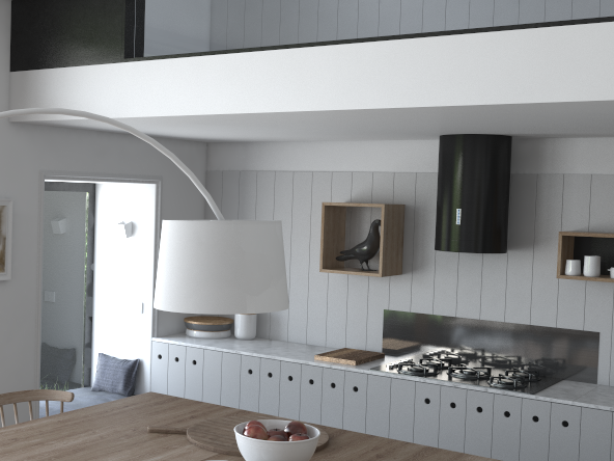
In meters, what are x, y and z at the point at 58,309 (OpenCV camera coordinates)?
(-1.76, 0.56, 6.37)

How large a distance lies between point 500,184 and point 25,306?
9.39ft

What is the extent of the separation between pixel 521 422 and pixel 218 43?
101 inches

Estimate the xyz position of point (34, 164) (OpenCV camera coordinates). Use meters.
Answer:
(-1.62, -0.39, 5.35)

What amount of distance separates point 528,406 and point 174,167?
9.61ft

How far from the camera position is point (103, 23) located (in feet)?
15.7

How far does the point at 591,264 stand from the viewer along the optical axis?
16.9 feet

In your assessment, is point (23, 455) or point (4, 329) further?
point (4, 329)

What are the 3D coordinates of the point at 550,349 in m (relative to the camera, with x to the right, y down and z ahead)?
(1.42, 0.70, 5.52)

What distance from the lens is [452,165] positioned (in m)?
5.38

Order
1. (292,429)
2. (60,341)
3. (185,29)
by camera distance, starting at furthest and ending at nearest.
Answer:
(60,341) → (185,29) → (292,429)

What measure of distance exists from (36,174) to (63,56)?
812mm

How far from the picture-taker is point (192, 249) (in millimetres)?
2842

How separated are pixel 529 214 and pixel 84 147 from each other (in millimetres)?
2751

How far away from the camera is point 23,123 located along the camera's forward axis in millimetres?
5231

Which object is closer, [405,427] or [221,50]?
[221,50]

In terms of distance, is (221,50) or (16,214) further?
(16,214)

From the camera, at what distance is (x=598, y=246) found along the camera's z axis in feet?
17.6

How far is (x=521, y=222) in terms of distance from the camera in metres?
5.60

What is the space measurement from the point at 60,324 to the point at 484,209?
10.0ft

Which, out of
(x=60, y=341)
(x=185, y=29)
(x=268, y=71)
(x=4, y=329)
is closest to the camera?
(x=268, y=71)

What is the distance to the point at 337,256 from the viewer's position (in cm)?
606

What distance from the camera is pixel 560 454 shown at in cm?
492
